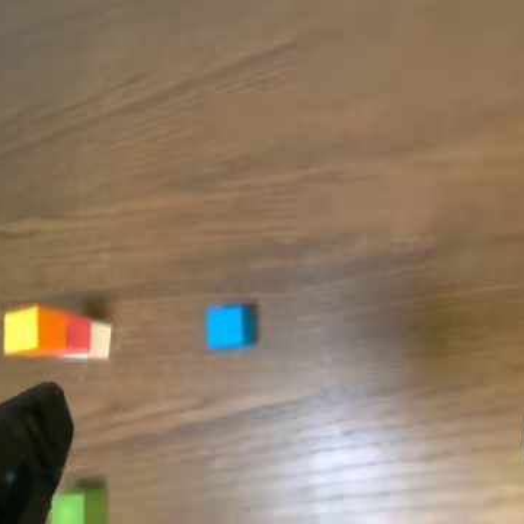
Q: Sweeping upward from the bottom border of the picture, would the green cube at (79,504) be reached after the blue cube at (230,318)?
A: No
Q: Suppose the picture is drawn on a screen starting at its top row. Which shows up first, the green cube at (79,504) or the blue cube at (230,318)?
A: The blue cube
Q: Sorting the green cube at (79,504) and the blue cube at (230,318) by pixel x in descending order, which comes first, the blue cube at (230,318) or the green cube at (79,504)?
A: The blue cube
